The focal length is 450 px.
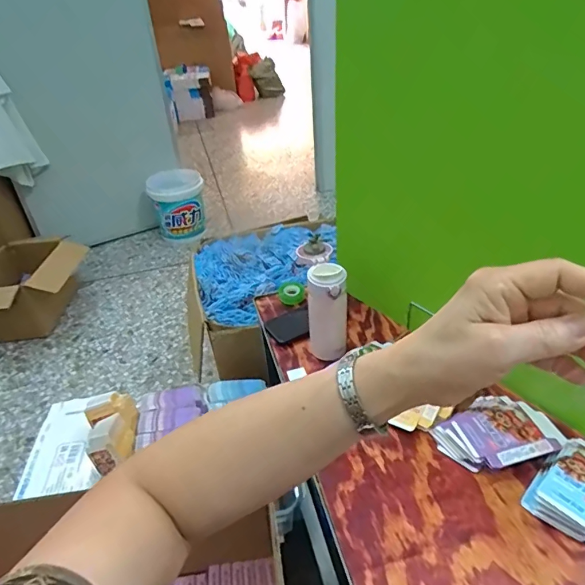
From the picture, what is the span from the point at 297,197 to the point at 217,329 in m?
1.82

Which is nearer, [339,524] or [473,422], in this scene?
[339,524]

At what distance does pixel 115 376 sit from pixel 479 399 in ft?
4.61

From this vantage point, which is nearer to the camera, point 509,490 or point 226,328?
point 509,490

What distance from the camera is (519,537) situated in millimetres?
564

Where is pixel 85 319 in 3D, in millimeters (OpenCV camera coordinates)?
(-941, 121, 2046)

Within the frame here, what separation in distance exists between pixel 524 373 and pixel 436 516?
0.42m

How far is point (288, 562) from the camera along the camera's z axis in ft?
3.81

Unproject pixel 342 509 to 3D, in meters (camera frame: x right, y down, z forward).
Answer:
(0.067, 0.294, 0.610)

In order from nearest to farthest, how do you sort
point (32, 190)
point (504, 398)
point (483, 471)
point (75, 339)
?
point (483, 471), point (504, 398), point (75, 339), point (32, 190)

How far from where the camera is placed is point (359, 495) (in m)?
0.62

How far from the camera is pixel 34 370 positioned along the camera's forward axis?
179.6 centimetres

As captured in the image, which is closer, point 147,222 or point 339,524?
point 339,524

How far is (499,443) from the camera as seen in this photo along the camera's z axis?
0.65 m

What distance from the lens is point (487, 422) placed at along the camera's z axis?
67.5 cm

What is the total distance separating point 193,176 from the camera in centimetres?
235.3

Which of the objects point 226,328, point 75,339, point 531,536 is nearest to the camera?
point 531,536

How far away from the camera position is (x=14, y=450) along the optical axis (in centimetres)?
147.8

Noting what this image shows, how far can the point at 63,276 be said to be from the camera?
1.84 metres

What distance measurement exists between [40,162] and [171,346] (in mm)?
1093

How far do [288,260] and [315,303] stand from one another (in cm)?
55.4

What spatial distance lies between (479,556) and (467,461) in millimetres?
126

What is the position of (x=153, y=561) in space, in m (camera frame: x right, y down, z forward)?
(-0.085, 0.165, 0.276)
